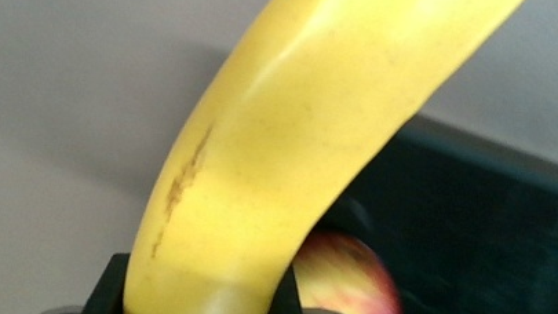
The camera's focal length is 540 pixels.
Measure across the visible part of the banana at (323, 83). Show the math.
Actual size ~ 3.7 cm
Opposite edges: (247, 33), (395, 131)
Size in the image = sqrt((395 - 247)**2 + (131 - 33)**2) = 178 px
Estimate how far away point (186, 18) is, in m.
0.341
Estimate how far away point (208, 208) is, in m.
0.113
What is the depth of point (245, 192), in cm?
11.1
